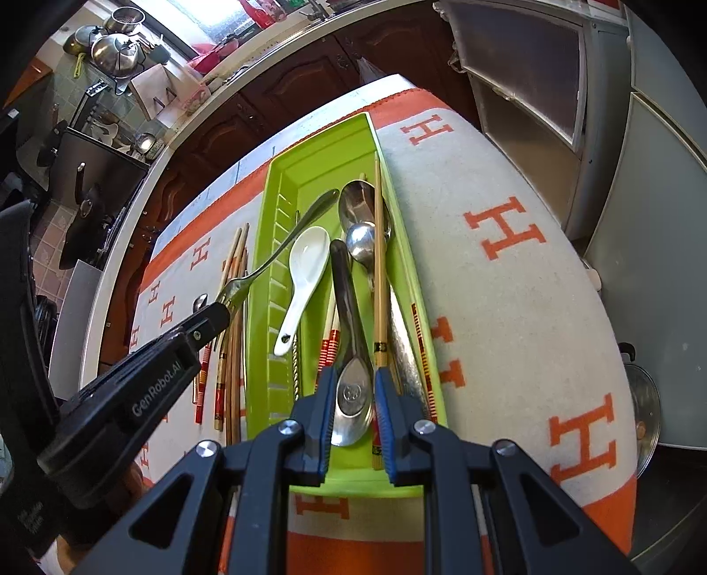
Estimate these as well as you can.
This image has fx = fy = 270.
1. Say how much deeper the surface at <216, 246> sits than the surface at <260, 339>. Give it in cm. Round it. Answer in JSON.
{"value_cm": 16}
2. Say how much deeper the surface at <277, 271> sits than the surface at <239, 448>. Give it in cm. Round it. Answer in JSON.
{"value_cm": 14}
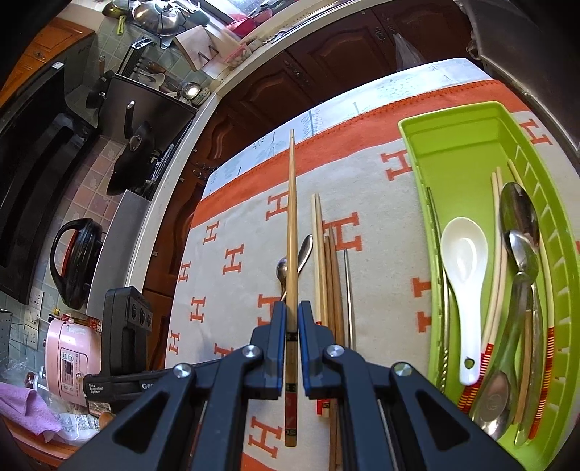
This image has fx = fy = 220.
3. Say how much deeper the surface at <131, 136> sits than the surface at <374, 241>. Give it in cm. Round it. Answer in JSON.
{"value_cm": 33}
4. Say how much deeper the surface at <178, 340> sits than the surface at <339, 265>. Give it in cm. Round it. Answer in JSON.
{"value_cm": 15}
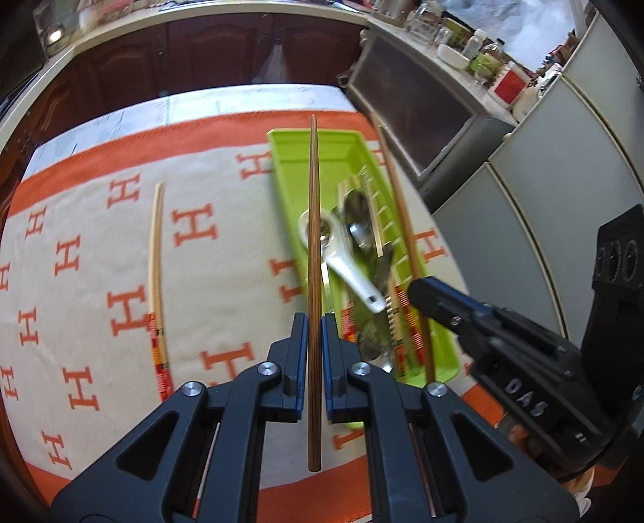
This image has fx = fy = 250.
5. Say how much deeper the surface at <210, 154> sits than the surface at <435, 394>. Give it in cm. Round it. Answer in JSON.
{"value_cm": 22}
